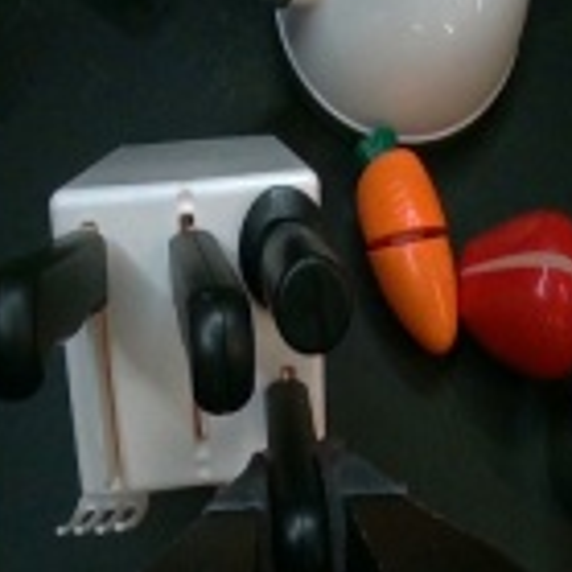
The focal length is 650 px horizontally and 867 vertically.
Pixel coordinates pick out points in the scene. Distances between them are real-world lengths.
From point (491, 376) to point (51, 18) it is 251mm.
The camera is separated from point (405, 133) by 308mm.
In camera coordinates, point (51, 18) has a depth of 332mm.
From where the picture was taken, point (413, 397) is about 289mm away.
